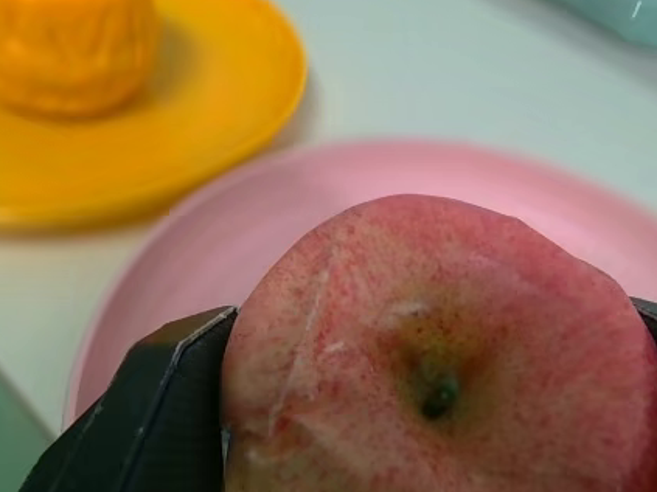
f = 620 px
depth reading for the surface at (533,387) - 73 millimetres
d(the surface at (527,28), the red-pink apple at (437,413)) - 367 millimetres
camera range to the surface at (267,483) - 72 millimetres
